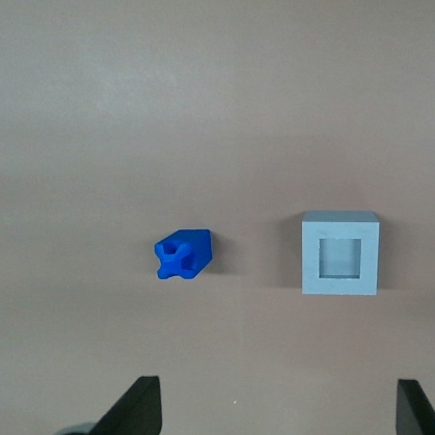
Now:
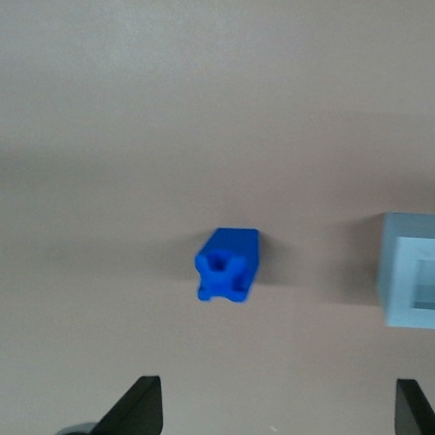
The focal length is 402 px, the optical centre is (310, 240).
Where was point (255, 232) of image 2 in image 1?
[208, 231]
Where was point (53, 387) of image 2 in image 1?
[54, 370]
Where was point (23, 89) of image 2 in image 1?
[35, 133]
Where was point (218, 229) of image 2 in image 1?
[178, 230]
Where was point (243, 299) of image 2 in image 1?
[193, 277]
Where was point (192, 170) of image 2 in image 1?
[158, 186]
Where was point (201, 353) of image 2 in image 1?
[172, 335]
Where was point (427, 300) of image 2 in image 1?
[334, 273]
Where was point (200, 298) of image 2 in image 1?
[160, 277]
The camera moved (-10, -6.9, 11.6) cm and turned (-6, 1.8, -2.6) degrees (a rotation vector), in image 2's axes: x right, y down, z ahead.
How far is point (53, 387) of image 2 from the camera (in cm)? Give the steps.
Same point in image 1: (54, 370)
Lens distortion: too large to triangulate
Estimated depth ≈ 50.2 cm
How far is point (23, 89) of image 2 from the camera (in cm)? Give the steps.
Same point in image 1: (35, 133)
Lens distortion: too large to triangulate
Estimated depth ≈ 38.4 cm
